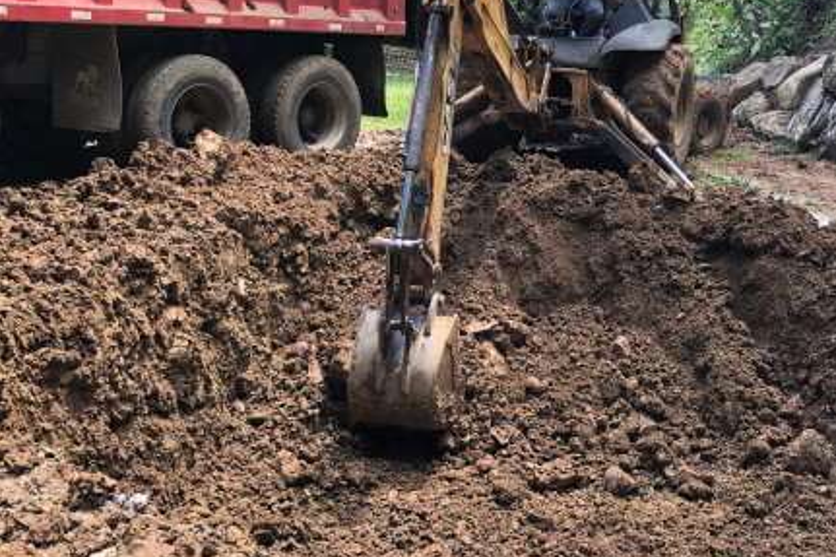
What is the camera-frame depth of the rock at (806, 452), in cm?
474.8
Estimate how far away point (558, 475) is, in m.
4.51
